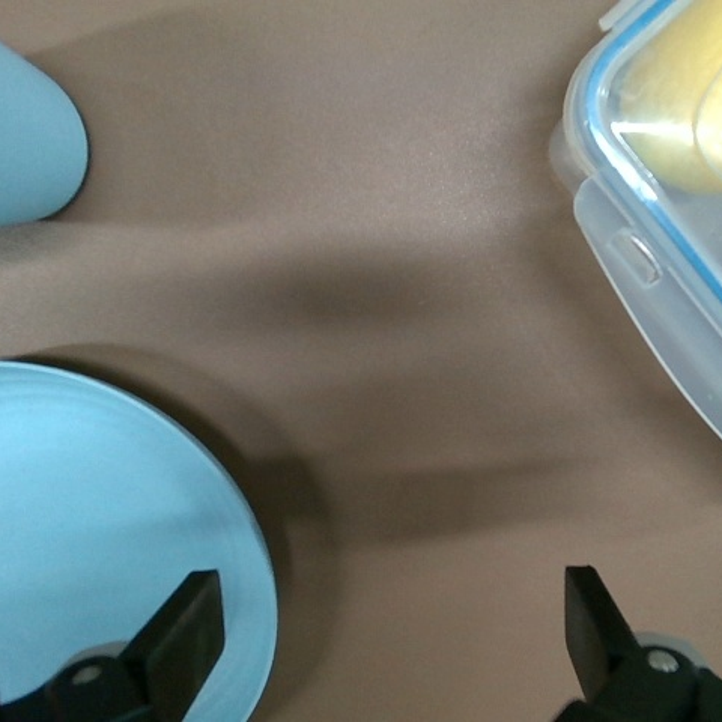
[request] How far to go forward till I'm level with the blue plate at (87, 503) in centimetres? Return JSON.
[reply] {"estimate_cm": 8.2}
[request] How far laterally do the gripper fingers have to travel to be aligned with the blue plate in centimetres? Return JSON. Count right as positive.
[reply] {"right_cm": -13.5}
